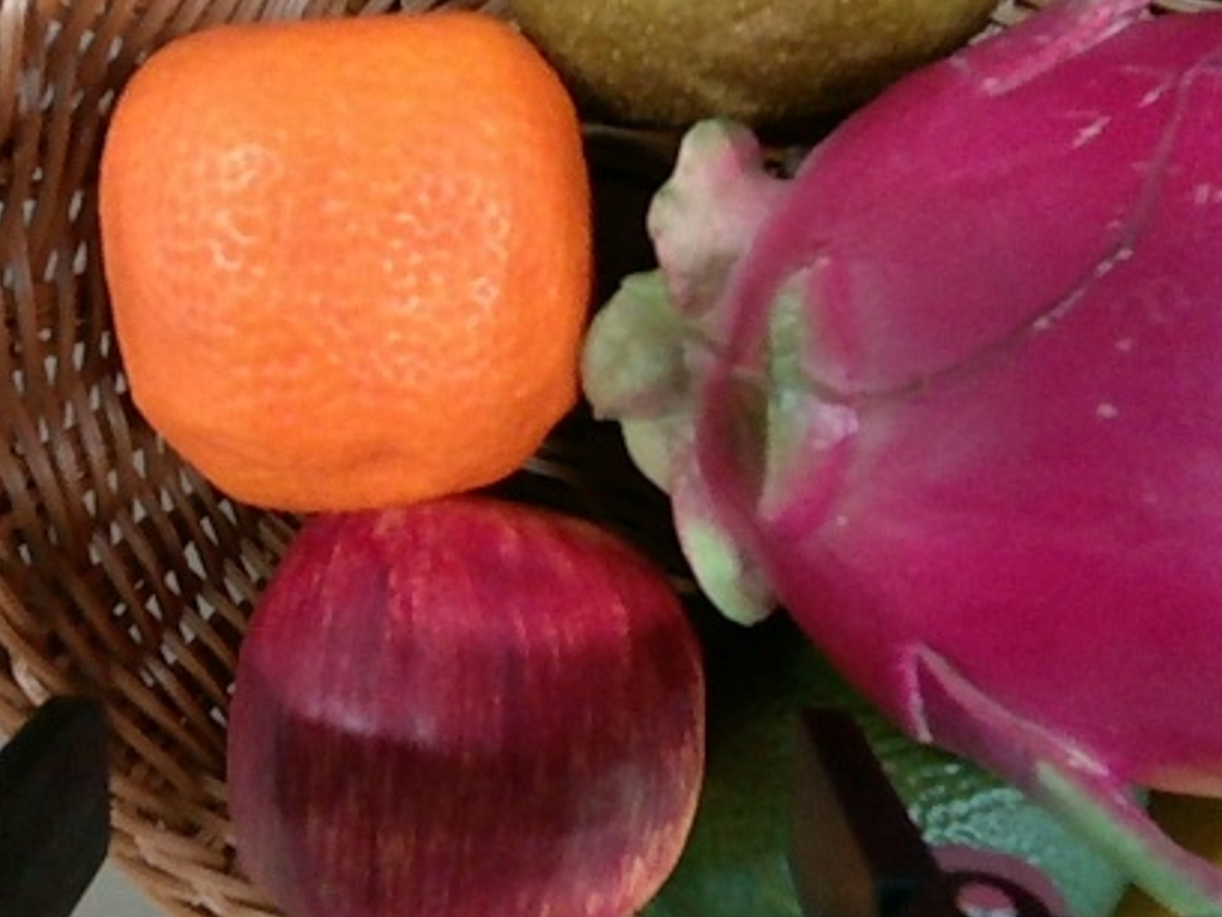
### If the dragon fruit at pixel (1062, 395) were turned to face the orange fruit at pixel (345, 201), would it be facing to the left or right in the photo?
left

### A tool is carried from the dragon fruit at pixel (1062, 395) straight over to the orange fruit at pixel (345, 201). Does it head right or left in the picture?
left

